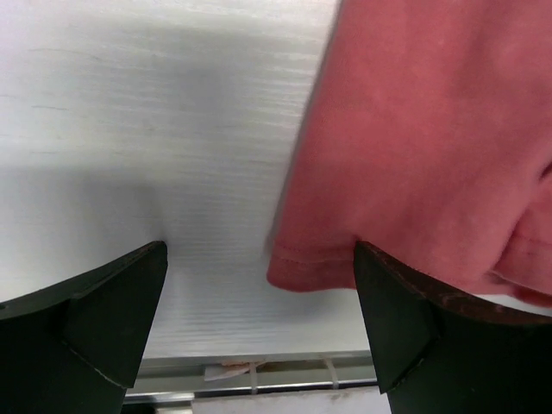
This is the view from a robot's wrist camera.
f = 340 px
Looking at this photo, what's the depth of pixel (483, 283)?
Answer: About 16.0 centimetres.
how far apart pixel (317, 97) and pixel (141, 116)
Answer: About 6.3 centimetres.
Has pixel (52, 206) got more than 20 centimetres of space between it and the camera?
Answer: No.
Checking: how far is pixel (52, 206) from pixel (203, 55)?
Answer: About 8.4 centimetres.
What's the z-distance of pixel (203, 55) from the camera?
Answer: About 11.2 centimetres.
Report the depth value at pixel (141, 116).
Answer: About 12.0 centimetres.
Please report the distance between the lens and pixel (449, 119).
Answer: About 12.9 centimetres.
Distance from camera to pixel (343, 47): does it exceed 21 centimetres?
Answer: No.
